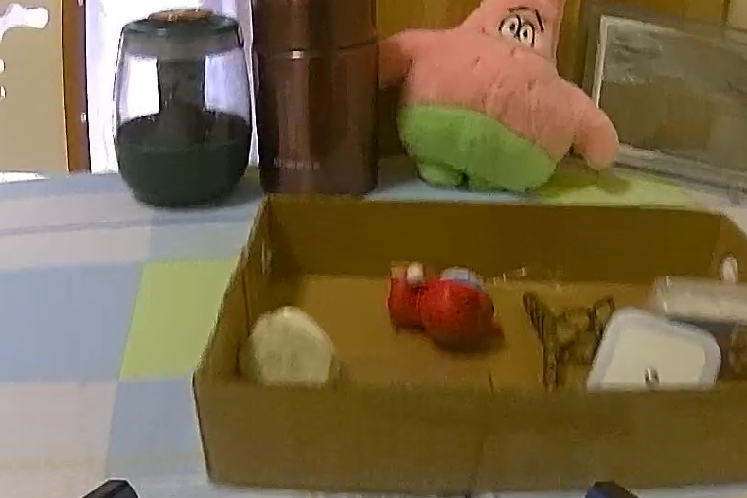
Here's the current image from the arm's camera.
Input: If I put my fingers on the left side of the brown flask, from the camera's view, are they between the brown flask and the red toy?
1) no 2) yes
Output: 1) no
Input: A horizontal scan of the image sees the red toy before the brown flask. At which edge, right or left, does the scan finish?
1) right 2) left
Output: 2) left
